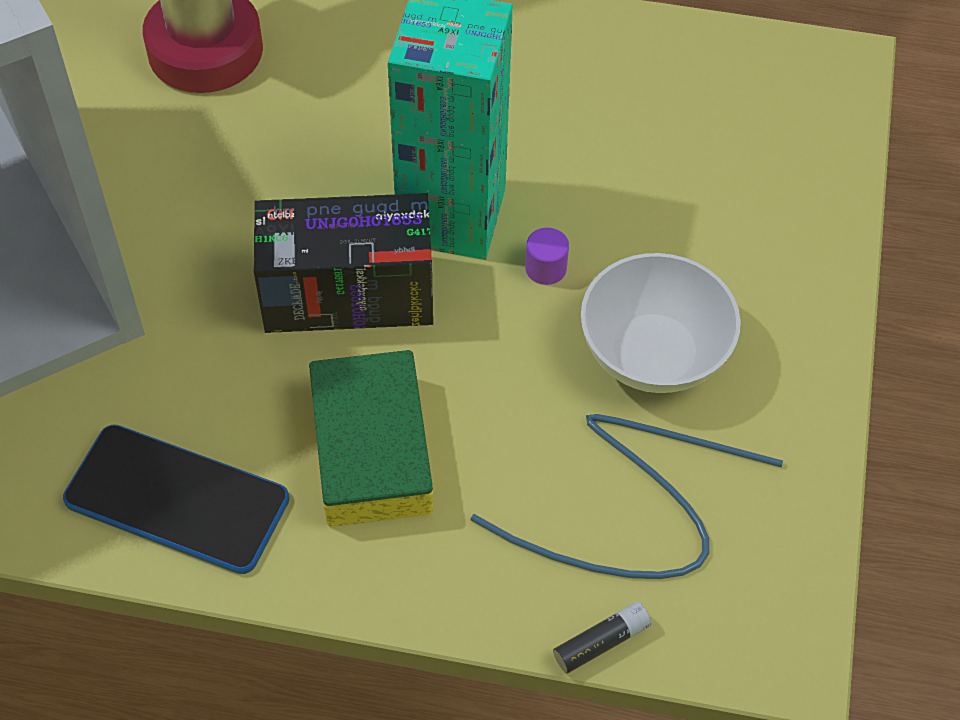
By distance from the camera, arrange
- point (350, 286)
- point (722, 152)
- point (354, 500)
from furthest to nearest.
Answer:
point (722, 152), point (350, 286), point (354, 500)

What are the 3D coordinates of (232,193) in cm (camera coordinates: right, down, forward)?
(-19.2, -12.9, 124.8)

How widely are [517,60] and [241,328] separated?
0.338 m

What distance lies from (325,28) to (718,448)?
50.0 centimetres

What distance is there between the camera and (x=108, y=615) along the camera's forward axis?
1.722m

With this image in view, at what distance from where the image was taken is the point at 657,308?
1.184m

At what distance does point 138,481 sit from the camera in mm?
1101

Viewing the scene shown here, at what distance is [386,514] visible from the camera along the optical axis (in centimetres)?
108.8

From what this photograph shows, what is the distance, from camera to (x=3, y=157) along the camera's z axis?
124.3cm

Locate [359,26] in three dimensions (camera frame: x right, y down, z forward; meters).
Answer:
(-0.101, -0.279, 1.345)

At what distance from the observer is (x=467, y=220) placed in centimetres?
117.9

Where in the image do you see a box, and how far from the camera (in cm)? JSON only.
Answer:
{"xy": [343, 262], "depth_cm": 111.7}

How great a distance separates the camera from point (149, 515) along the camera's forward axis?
108.8 centimetres

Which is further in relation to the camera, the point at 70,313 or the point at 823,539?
the point at 70,313

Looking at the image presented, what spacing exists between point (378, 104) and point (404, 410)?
313mm

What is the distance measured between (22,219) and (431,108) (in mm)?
343

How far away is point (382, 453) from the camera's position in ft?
3.551

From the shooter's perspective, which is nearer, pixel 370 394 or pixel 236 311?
pixel 370 394
